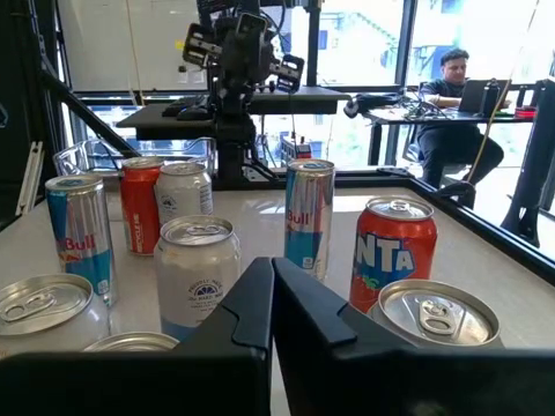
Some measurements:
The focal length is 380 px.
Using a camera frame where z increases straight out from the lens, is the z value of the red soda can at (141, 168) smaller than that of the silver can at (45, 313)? No
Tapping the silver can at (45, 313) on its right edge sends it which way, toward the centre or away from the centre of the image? Away from the centre
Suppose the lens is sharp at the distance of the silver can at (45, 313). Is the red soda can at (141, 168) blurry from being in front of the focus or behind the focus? Behind the focus
